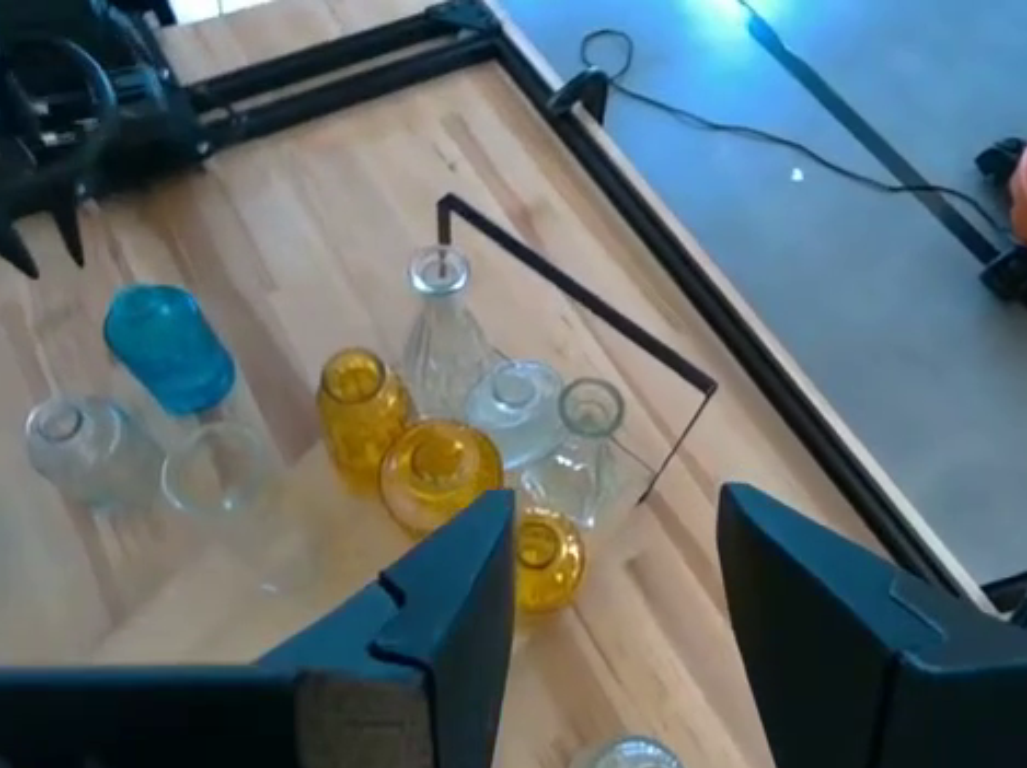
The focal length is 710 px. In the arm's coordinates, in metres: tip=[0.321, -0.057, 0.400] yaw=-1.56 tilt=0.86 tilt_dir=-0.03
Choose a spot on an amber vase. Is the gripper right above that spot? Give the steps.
Amber vase: pixel (360, 397)
Where the gripper would land: (537, 719)
Gap right in the image ≈ -0.107 m
Gap up in the image ≈ 0.153 m
Image right, in the arm's axes = (cos(yaw), sin(yaw)) = (cos(-1.56), sin(-1.56)) = (0.011, -1.000)
Image up, in the arm's axes = (-sin(yaw), cos(yaw)) = (1.000, 0.011)
Move = gap right × image right + gap up × image up = -0.107 × (0.011, -1.000) + 0.153 × (1.000, 0.011) = (0.152, 0.109) m
Goal = tip + move = (0.321, -0.057) + (0.152, 0.109) = (0.473, 0.052) m
Length of the move = √(0.152² + 0.109²) = 0.187 m
Lined up (within 0.02 m)? 0.187 ≥ 0.02, so no
